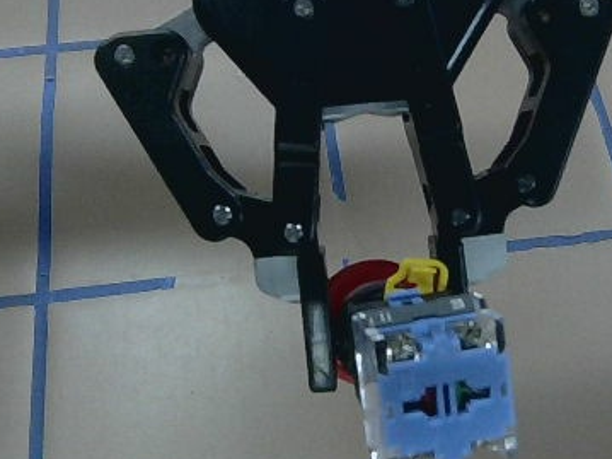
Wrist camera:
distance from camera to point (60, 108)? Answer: 70.5 centimeters
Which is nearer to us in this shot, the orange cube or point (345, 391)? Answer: I can't answer that: there isn't an orange cube in the photo.
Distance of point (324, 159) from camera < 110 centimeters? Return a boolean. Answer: true
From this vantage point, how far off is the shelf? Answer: I don't see the shelf anywhere in the frame.
